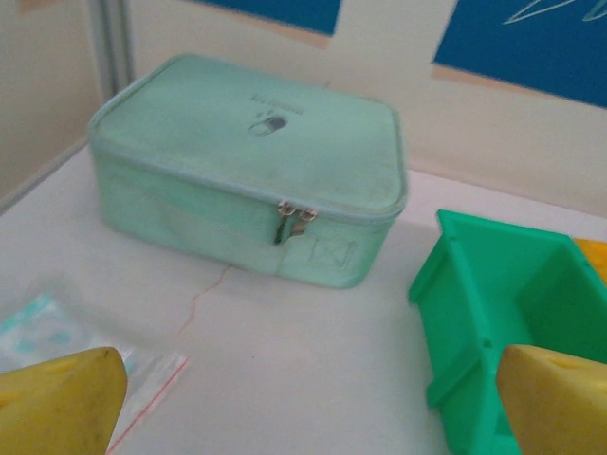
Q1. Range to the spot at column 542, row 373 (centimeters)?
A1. 7.7 centimeters

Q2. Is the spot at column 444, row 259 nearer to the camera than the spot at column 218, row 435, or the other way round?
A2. the spot at column 218, row 435

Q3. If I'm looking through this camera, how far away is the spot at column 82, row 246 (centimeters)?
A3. 30.2 centimeters

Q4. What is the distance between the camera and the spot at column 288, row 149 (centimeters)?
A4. 30.7 centimeters

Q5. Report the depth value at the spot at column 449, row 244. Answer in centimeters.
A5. 27.3 centimeters

